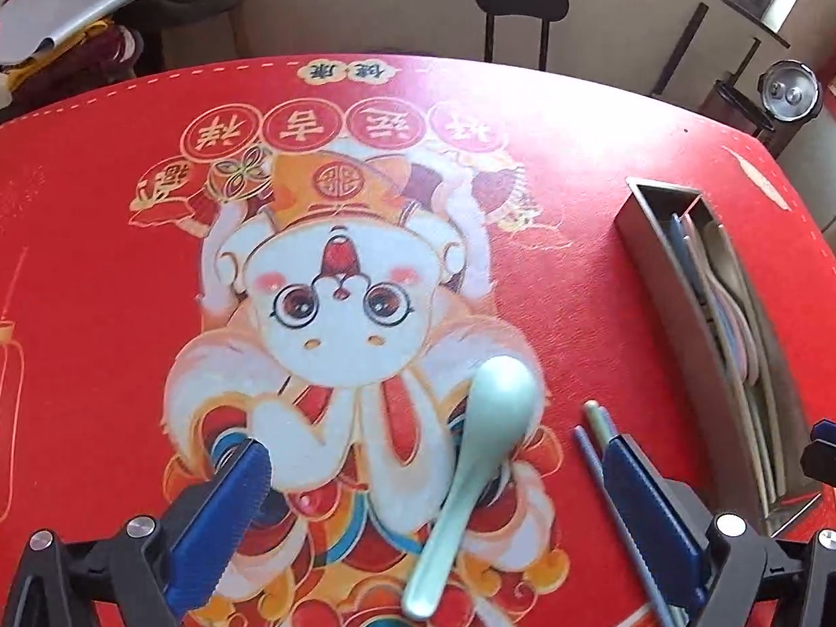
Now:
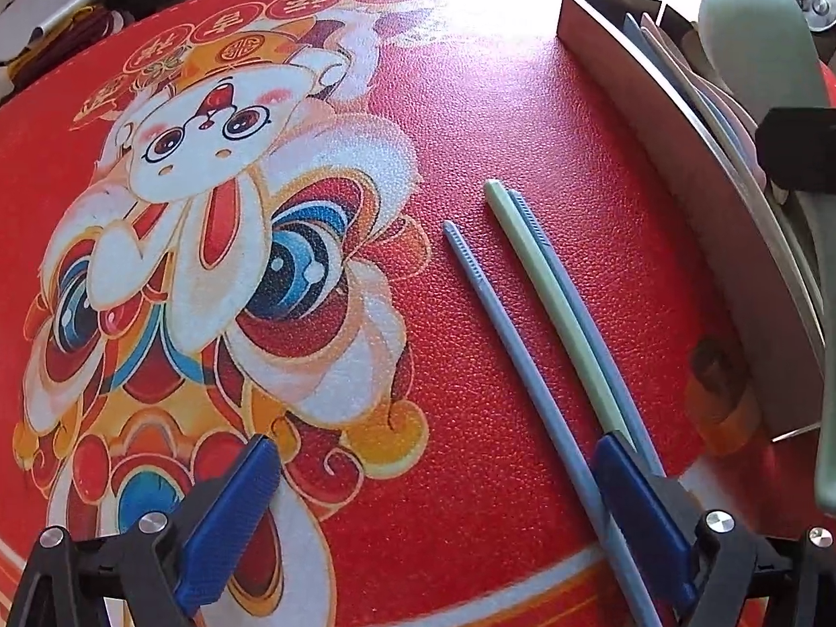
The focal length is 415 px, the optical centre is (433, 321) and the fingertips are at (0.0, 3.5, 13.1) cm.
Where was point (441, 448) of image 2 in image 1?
[575, 571]
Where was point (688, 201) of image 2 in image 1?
[697, 400]
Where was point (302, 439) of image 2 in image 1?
[501, 580]
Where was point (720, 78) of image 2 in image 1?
[727, 276]
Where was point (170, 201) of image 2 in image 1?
[334, 386]
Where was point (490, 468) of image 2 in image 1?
[600, 576]
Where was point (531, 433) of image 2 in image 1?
[621, 555]
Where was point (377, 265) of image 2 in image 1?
[531, 465]
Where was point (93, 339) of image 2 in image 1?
[288, 519]
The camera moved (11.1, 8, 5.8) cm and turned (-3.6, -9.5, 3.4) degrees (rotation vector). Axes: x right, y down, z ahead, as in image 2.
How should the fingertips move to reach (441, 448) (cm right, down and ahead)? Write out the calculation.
Match in image 1: (575, 571)
Lens distortion: too large to triangulate
Estimated depth ≈ 11.8 cm
Right of the camera = (x − centre x) × depth ÷ focal length = (441 − 433) × 11.8 ÷ 415 = 0.2 cm
Down from the camera = (y − centre y) × depth ÷ focal length = (448 − 321) × 11.8 ÷ 415 = 3.6 cm
Offset = (right, down, depth) − fingertips = (0.2, 3.6, 11.8) − (0.0, 3.5, 13.1) = (0.2, 0.1, -1.3) cm
Between the fingers? yes
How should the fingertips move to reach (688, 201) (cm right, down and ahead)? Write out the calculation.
Match in image 1: (697, 400)
Lens distortion: too large to triangulate
Estimated depth ≈ 14.7 cm
Right of the camera ≈ 10.9 cm
Down from the camera ≈ -5.1 cm
Offset = (right, down, depth) − fingertips = (10.9, -5.1, 14.7) − (0.0, 3.5, 13.1) = (10.9, -8.6, 1.6) cm
Between the fingers? no
